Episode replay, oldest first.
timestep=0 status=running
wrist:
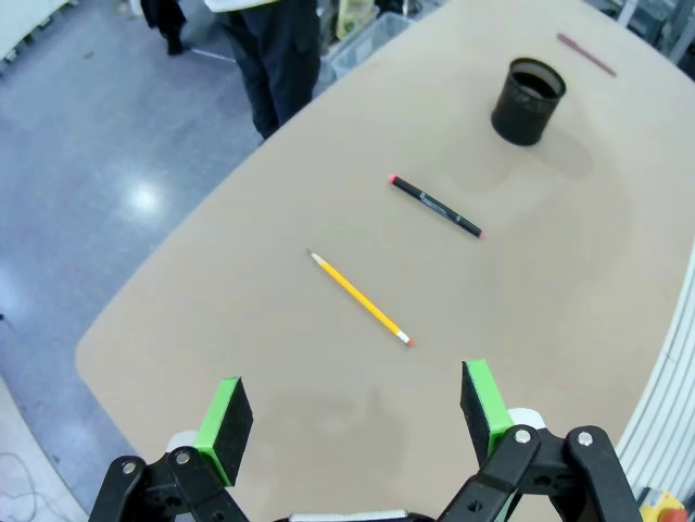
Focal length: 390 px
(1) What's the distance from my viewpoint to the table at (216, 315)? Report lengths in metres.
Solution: about 0.440 meters
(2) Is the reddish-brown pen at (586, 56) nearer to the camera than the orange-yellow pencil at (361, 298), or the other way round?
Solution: the orange-yellow pencil
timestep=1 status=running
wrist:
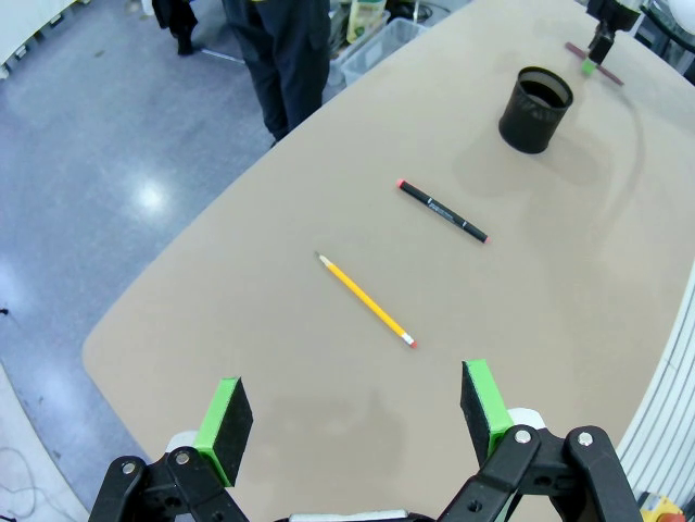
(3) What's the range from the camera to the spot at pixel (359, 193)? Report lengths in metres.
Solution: about 0.499 meters
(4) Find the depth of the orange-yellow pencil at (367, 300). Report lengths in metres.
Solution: about 0.443 meters
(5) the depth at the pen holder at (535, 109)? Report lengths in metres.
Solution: about 0.435 meters
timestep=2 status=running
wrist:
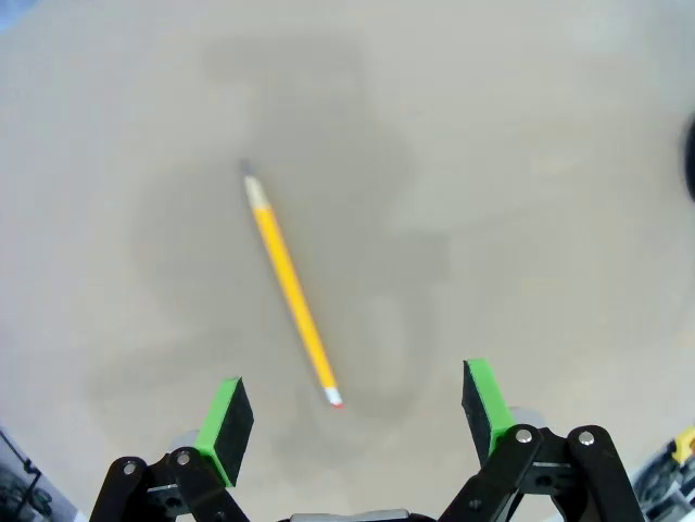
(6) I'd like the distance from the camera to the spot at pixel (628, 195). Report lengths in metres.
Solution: about 0.224 meters
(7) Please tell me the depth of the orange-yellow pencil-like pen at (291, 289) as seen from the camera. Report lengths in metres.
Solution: about 0.215 meters
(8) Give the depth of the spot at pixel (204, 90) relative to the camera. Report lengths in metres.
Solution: about 0.180 meters
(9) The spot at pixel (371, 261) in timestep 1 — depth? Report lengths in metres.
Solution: about 0.466 meters
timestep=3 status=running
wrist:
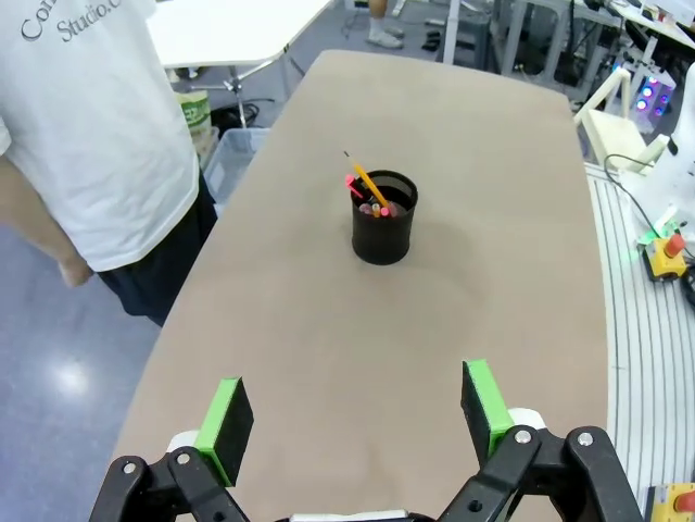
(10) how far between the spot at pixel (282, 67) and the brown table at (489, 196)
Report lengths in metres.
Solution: about 0.851 meters
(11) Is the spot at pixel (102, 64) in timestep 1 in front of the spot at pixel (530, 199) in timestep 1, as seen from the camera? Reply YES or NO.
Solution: NO
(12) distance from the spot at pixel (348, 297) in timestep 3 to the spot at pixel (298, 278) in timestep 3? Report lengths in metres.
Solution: about 0.073 meters
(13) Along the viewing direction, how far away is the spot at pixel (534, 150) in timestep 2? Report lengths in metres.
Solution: about 0.208 meters
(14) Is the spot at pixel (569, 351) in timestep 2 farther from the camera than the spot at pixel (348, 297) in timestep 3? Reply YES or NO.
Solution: NO
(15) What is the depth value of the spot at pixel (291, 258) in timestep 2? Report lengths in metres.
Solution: about 0.215 meters
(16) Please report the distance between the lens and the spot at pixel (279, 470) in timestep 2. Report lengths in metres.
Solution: about 0.269 meters
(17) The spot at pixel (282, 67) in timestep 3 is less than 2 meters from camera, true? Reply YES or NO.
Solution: YES
